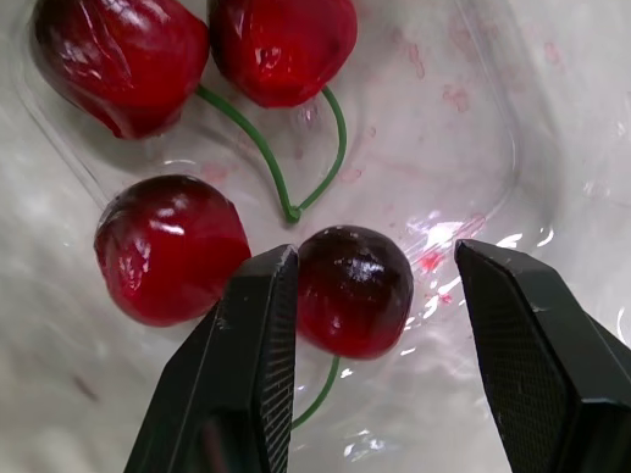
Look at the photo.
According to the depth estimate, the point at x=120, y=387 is 12.8 cm from the camera.
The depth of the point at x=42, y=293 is 11.9 cm.
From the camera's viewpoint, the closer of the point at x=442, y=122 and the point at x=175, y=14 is the point at x=175, y=14.
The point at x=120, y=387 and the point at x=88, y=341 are 1.5 cm apart.
